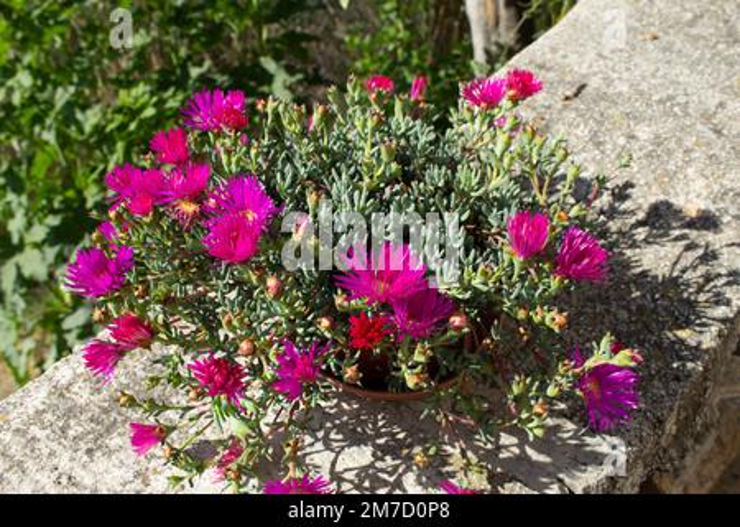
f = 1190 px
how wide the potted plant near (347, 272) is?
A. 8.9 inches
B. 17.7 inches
B.
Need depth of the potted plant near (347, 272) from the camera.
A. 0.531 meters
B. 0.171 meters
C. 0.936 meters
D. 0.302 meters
C.
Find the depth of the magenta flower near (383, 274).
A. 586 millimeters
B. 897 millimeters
B.
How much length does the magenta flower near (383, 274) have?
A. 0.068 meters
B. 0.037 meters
A.
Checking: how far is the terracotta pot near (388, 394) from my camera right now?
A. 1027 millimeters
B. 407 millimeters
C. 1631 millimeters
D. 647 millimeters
A.
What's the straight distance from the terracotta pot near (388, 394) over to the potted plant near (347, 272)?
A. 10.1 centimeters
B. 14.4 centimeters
B.
